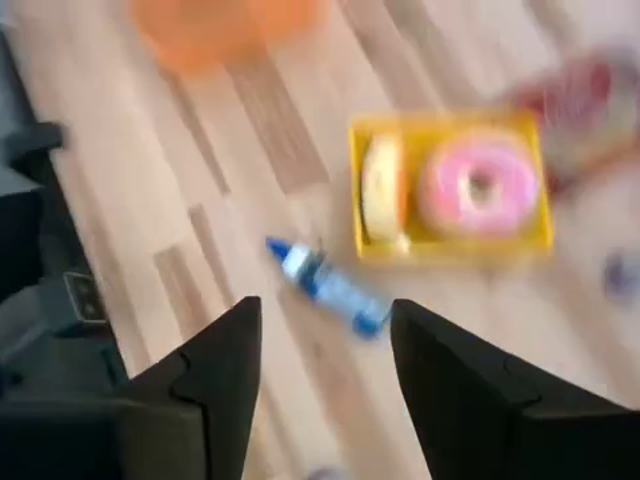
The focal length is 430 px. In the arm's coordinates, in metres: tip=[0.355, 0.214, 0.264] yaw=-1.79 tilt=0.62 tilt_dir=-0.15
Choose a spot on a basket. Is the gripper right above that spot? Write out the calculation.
Basket: at (455, 187)
Where the gripper would land: (315, 343)
Gap right in the image ≈ 0.108 m
Gap up in the image ≈ 0.116 m
Image right, in the arm's axes = (cos(yaw), sin(yaw)) = (cos(-1.79), sin(-1.79)) = (-0.217, -0.976)
Image up, in the arm's axes = (-sin(yaw), cos(yaw)) = (0.976, -0.217)
Move = gap right × image right + gap up × image up = 0.108 × (-0.217, -0.976) + 0.116 × (0.976, -0.217) = (0.090, -0.131) m
New position = tip + move = (0.355, 0.214) + (0.090, -0.131) = (0.445, 0.083) m
Length of the move = √(0.090² + (-0.131)²) = 0.159 m
Lined up (within 0.02 m)? 0.159 ≥ 0.02, so no
